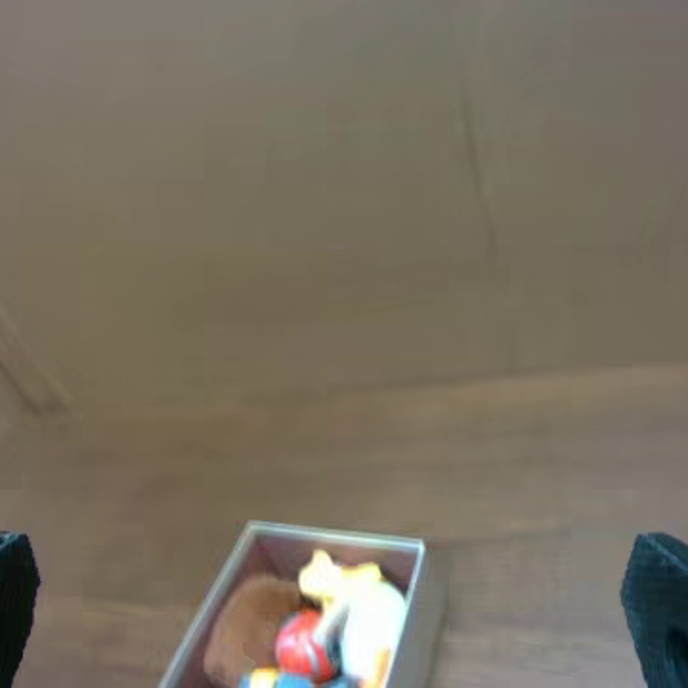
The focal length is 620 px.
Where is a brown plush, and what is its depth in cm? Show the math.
Location: (264, 599)
Endpoints: (218, 619), (273, 641)
Size in the image = √((273 − 218)² + (641 − 619)²) = 59 px
Actual size ≈ 5.4 cm
Distance from the camera = focal length × actual size ÷ size in the image = 620 × 5.4 ÷ 59 = 56.7 cm
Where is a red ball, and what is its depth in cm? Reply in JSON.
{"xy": [302, 658], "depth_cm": 52.8}
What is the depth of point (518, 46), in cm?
60.7
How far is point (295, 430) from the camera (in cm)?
89.4
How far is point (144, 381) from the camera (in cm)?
105.4
